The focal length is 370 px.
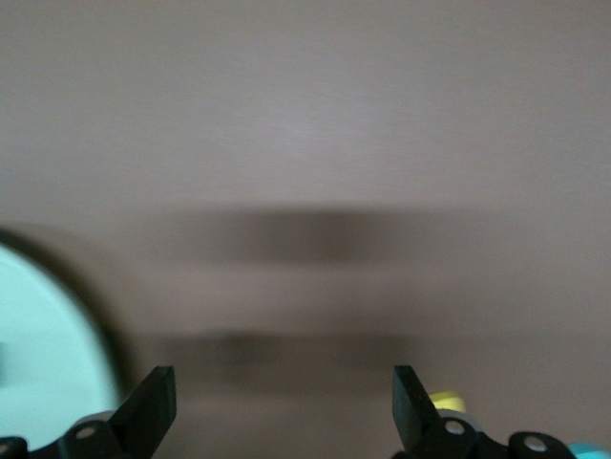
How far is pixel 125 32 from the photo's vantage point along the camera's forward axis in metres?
0.184

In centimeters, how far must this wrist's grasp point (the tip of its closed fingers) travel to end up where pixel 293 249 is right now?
6.4

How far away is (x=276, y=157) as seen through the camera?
0.191m

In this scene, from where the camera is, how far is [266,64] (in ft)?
0.608

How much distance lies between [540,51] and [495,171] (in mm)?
62

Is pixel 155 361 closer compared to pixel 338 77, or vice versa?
pixel 338 77

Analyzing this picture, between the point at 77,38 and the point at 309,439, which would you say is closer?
the point at 77,38

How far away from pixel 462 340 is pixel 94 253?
207 millimetres

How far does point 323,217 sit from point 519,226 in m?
0.104

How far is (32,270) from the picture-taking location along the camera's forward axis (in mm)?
177

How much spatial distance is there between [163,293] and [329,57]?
15.1cm

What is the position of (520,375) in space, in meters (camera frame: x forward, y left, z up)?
(0.206, -0.119, -0.079)

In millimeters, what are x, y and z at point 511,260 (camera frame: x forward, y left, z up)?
(197, -109, -14)

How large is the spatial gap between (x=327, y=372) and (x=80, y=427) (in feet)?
0.427

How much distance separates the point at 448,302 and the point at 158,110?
184 mm

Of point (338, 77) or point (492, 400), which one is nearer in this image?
point (338, 77)

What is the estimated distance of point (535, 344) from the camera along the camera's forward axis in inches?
8.00

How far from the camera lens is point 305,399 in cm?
20.9

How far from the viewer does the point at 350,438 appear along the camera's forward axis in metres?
0.212

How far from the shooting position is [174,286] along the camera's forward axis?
0.201 meters

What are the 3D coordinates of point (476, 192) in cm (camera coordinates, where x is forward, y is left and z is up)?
(19.2, -8.8, 2.1)

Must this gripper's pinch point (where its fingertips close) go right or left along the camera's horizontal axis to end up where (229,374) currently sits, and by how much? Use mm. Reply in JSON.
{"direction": "left", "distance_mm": 34}

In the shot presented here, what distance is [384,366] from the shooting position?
20.6 centimetres

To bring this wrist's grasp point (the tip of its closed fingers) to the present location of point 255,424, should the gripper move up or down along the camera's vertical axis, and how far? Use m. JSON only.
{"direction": "down", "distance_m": 0.047}

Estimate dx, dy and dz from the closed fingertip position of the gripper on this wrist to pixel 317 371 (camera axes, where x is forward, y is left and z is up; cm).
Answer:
(4.3, -1.5, -1.5)
